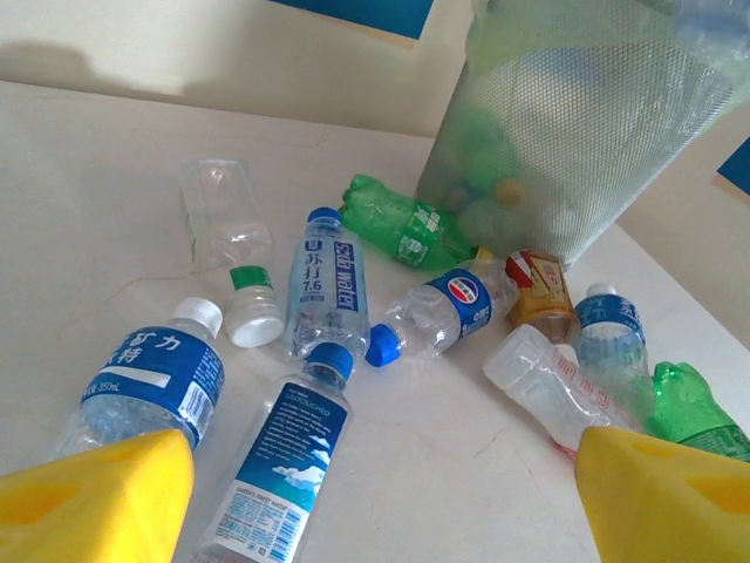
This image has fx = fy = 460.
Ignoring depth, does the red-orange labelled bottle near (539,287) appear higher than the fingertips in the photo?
Yes.
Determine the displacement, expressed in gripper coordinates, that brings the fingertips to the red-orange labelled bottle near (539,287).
You'd move 14.8 cm right, 11.9 cm down and 31.4 cm forward.
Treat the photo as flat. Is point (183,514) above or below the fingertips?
Point (183,514) appears below the fingertips in the photo.
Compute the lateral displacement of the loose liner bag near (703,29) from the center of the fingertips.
About 22.6 cm right.
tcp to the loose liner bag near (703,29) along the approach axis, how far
It's 29.7 cm.
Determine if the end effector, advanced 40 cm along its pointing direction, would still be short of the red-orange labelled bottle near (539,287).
No
